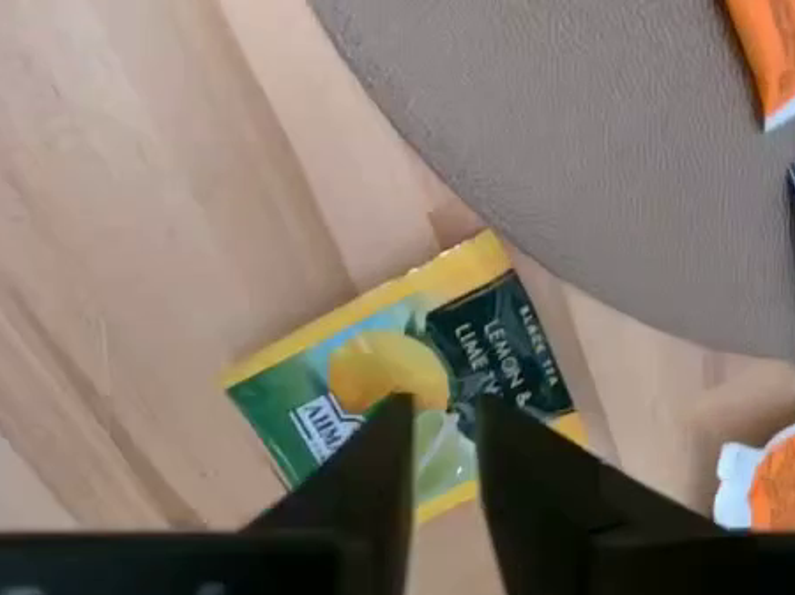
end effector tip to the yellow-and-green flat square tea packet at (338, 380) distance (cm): 3.9
